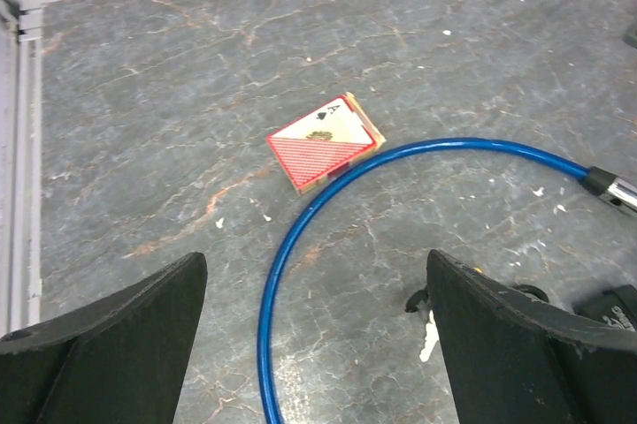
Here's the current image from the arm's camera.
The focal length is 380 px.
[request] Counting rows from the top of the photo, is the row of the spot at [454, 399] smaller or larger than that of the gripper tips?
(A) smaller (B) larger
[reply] B
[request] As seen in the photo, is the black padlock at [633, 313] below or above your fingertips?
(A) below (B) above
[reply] A
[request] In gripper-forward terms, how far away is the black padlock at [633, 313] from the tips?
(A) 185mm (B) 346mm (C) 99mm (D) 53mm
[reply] D
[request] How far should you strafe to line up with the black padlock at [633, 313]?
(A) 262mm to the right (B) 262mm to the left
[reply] A
